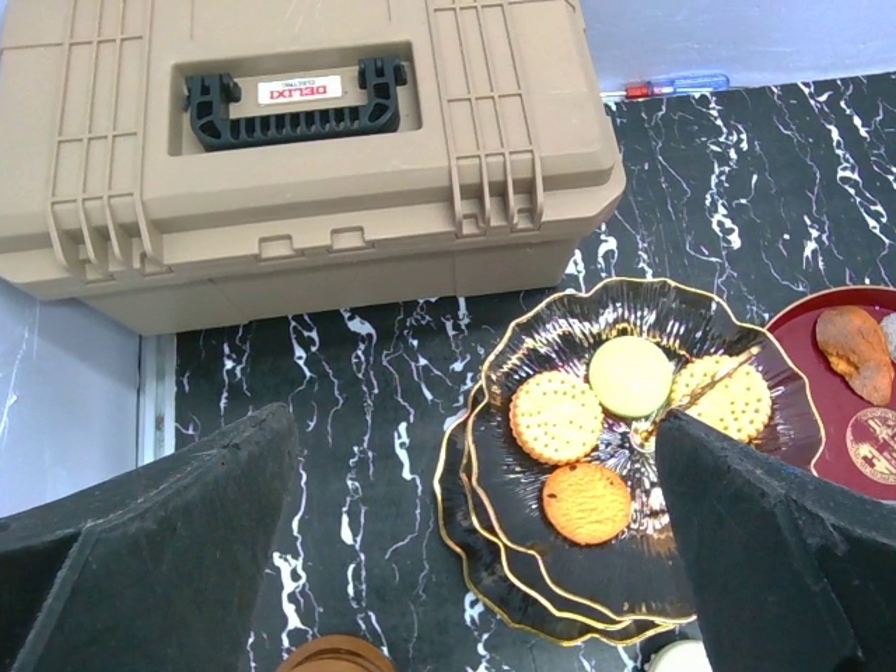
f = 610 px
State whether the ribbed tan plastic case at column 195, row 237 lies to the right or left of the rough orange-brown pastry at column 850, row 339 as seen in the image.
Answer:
left
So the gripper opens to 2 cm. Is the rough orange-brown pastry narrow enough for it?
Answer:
Nope
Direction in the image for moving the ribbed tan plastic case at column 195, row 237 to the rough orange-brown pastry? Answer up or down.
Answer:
down
